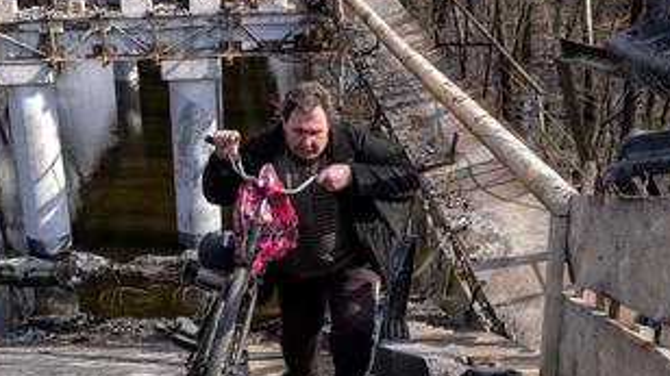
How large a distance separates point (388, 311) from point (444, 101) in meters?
1.46

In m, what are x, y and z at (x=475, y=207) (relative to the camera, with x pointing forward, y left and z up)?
(8.17, -1.28, -0.18)

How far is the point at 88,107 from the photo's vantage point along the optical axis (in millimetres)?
26904

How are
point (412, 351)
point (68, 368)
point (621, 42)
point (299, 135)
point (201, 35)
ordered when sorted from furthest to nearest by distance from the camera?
point (201, 35) → point (68, 368) → point (412, 351) → point (299, 135) → point (621, 42)

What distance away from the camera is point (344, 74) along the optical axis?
17.4 meters

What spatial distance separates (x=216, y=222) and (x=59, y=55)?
4.41 meters

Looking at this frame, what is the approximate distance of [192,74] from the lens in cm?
1622

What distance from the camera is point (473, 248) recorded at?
7297 millimetres

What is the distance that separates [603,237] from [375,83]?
10082mm

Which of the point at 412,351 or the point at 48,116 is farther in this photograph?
the point at 48,116

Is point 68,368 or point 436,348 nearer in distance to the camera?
point 436,348

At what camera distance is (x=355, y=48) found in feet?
45.6

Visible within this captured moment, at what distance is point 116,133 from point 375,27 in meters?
17.6

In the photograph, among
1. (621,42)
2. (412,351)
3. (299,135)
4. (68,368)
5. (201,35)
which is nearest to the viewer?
(621,42)

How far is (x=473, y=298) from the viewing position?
7.04m

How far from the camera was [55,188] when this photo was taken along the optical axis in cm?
1686

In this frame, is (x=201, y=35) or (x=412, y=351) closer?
(x=412, y=351)

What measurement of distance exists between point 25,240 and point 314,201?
15439 millimetres

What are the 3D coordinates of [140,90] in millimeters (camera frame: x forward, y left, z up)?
(29710, 6609, 3316)

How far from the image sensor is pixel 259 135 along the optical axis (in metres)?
4.15

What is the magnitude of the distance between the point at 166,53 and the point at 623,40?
45.4 feet

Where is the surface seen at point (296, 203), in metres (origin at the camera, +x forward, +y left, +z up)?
(4.03, 0.18, -0.07)

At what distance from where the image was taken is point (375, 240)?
4129mm
